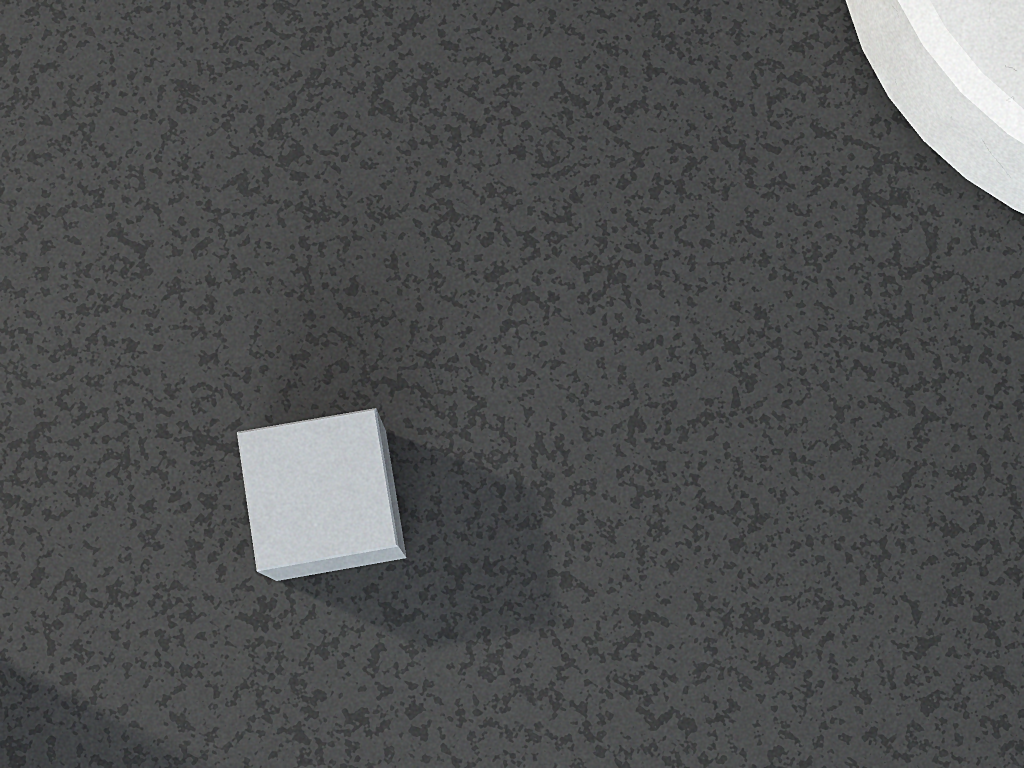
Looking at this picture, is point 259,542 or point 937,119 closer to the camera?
point 259,542

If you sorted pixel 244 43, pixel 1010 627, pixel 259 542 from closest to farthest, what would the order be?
pixel 259 542 → pixel 1010 627 → pixel 244 43

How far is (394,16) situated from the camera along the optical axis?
0.336 meters

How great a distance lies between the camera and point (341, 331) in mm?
322

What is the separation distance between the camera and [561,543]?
0.313 m

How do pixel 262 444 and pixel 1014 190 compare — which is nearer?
pixel 262 444

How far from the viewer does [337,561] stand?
293 mm

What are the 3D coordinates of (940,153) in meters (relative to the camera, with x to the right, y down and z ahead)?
(0.093, -0.050, 0.326)

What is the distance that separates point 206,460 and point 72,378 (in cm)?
3.4

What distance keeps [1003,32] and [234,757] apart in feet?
0.694

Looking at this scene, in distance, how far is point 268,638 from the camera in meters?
0.309

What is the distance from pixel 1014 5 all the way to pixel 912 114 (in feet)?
0.108

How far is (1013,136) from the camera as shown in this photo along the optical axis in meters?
0.299

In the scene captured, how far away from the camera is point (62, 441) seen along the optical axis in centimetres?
31.6

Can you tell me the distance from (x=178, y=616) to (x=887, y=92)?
0.188 meters

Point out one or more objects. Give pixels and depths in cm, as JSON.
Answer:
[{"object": "cube", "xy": [321, 495], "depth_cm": 28.7}]

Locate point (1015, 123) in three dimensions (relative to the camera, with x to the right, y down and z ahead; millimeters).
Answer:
(100, -52, 298)

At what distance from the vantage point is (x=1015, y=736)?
1.005 ft
